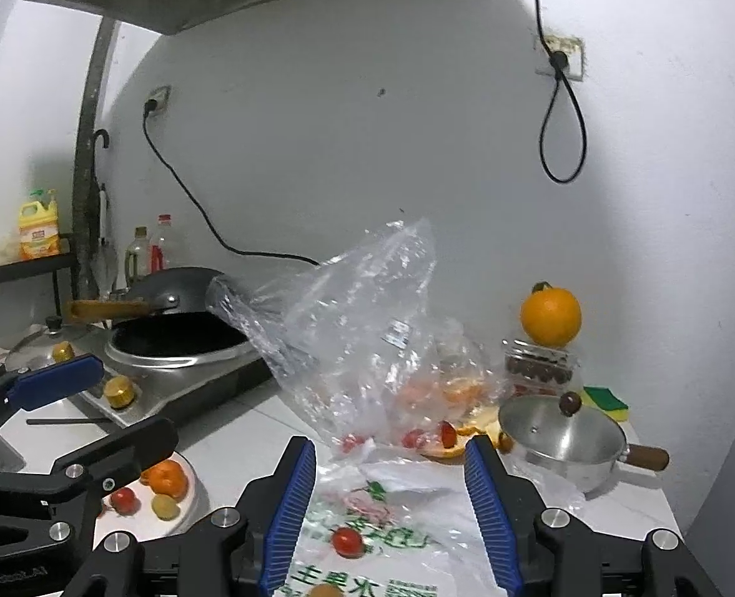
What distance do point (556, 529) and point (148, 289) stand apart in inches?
27.50

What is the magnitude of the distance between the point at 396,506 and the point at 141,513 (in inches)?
10.16

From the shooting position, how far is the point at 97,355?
1.600 feet

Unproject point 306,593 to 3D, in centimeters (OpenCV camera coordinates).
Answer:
(-5.4, 23.4, 23.9)

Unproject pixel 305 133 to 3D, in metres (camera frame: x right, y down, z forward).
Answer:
(-0.133, -0.350, 0.752)

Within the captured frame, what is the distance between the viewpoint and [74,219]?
956 mm

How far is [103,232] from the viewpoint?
1.00 meters

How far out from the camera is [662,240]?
53.7 cm

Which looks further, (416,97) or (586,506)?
(416,97)

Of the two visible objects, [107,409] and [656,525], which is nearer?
[656,525]

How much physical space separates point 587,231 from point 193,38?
3.610 ft

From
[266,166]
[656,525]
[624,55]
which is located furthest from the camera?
[266,166]

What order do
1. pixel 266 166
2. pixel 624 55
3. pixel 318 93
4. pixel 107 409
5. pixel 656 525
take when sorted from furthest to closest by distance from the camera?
pixel 266 166 → pixel 318 93 → pixel 624 55 → pixel 107 409 → pixel 656 525

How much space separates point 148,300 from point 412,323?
43.7 centimetres

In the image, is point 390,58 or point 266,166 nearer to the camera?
point 390,58

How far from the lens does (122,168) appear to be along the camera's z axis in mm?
973

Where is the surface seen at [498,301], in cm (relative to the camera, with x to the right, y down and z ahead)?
(23.7, 0.3, 66.9)

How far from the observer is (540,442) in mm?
384

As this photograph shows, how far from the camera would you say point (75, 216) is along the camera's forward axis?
0.95 meters

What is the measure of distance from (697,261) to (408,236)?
1.827 feet

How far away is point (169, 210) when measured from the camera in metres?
0.92

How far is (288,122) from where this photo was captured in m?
0.76

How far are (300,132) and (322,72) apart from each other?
0.14m
